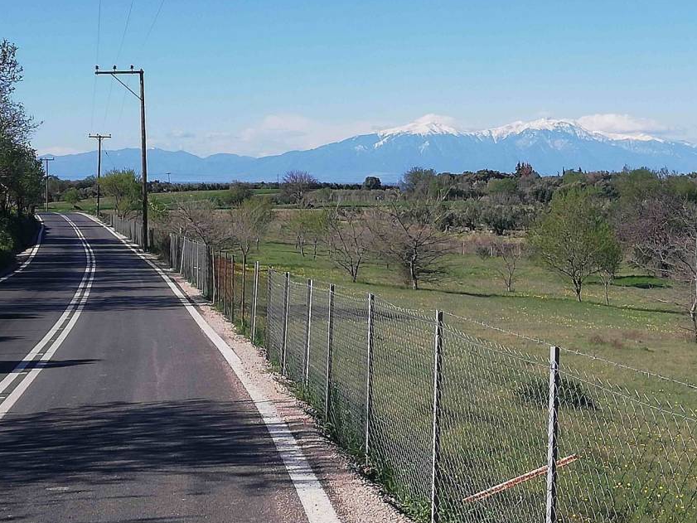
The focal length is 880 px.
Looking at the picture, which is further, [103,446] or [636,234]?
[636,234]

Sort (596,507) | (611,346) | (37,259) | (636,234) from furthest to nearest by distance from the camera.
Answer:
1. (636,234)
2. (37,259)
3. (611,346)
4. (596,507)

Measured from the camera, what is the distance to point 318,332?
1746 cm

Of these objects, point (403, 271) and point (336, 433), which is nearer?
point (336, 433)

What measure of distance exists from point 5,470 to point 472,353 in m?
4.12

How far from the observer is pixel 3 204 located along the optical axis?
58.1m

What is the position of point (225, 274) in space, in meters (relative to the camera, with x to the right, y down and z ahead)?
(-3.17, 0.34, 22.75)

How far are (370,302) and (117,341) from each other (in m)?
10.6

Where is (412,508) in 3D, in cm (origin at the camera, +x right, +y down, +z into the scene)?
(46, 179, 636)

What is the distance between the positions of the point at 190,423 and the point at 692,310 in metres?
33.5

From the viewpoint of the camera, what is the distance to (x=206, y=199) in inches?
3044

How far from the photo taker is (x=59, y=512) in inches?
245

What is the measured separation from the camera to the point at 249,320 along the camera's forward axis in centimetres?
1936

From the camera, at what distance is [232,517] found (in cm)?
614

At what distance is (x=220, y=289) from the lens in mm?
23890

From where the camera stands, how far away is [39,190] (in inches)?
2740

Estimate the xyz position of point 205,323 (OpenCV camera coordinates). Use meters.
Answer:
(-3.24, 1.42, 20.04)

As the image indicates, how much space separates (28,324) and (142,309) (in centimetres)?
406

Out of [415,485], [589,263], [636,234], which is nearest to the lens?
[415,485]

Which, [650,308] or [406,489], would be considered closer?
[406,489]

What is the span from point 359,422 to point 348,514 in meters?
2.01

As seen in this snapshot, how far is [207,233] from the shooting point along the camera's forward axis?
56.8 metres

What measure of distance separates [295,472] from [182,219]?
5221cm
